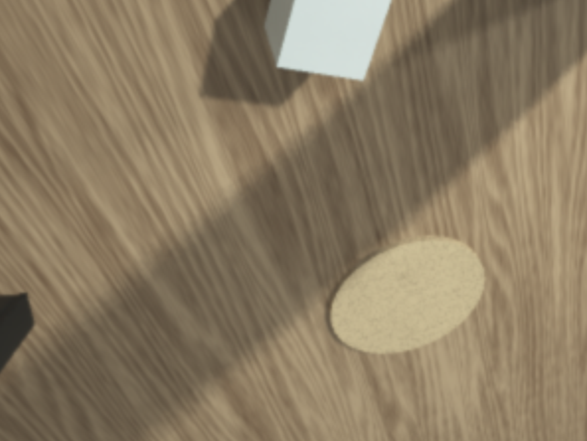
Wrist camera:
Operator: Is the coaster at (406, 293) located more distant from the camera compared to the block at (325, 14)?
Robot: Yes
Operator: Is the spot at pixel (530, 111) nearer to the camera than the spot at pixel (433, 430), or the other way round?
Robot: The spot at pixel (530, 111)
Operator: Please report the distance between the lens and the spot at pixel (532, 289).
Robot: 42.1 centimetres
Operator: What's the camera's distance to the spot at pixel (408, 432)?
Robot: 50.5 centimetres
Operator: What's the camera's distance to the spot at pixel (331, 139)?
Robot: 31.4 centimetres
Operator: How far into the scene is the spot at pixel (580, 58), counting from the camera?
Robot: 30.6 centimetres
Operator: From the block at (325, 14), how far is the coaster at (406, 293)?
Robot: 20.6 centimetres
